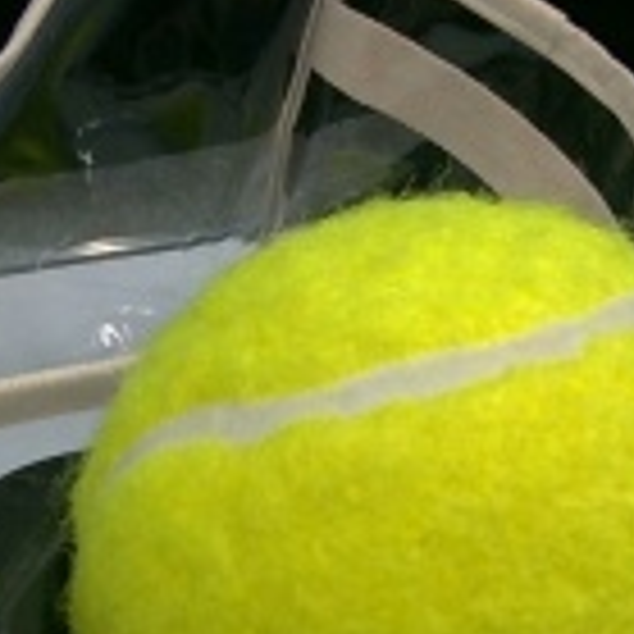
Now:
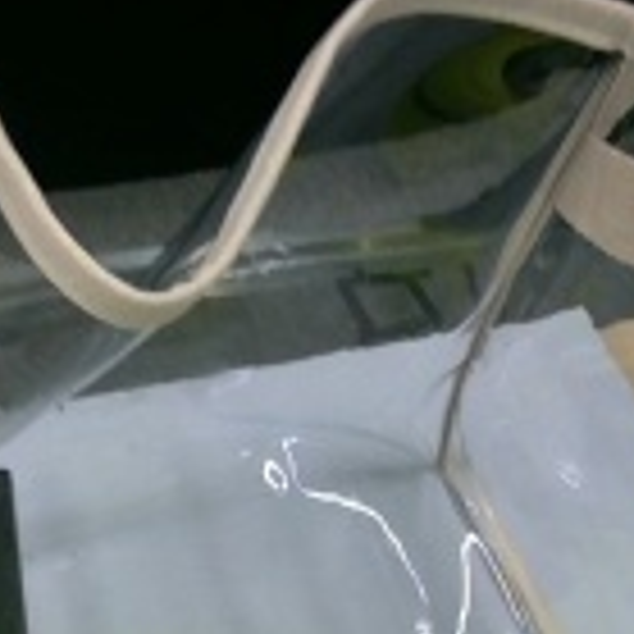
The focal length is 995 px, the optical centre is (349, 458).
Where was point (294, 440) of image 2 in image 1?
[129, 307]
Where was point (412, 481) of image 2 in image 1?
hidden
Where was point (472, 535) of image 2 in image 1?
hidden
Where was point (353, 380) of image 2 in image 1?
[189, 272]
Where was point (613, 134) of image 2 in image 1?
out of view
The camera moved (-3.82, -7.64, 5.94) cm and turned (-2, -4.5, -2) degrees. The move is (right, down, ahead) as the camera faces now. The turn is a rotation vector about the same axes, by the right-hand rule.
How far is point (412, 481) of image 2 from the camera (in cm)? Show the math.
In image 1: hidden, so can't triangulate
Depth by eye ≈ 40.1 cm
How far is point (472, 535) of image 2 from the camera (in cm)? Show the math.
In image 1: hidden, so can't triangulate
Depth by eye ≈ 39.0 cm
